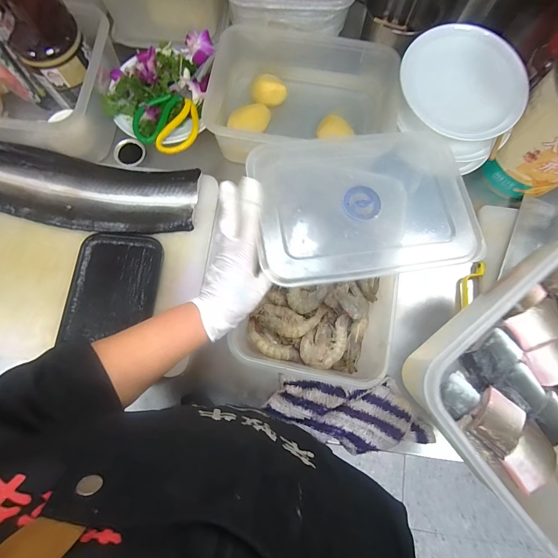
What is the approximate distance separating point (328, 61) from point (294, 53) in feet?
0.21

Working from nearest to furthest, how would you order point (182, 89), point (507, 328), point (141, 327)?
1. point (141, 327)
2. point (507, 328)
3. point (182, 89)

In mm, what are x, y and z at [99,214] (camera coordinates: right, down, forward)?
(-300, -108, 515)

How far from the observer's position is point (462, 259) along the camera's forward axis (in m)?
0.42

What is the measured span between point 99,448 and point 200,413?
94 mm

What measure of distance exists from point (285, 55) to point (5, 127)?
482mm

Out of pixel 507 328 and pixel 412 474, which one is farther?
pixel 412 474

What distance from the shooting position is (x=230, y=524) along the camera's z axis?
174 millimetres

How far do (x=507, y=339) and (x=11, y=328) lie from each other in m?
0.70

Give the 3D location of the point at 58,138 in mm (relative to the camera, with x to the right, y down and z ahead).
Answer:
(-374, -238, 524)

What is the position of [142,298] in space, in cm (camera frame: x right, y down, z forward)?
(-21.2, 3.1, 47.9)

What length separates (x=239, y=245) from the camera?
36.0 cm

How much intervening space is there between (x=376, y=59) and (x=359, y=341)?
19.02 inches

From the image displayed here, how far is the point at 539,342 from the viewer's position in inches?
14.84

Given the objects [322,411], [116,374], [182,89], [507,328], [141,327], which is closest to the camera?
[116,374]

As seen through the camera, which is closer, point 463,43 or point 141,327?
point 141,327

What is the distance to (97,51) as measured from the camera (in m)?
0.49

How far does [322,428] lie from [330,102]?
1.909 ft

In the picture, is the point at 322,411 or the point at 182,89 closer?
the point at 322,411

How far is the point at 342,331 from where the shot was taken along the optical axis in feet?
1.53

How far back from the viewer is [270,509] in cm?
19.8

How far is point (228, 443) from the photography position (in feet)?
0.79

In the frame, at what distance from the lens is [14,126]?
49.5cm
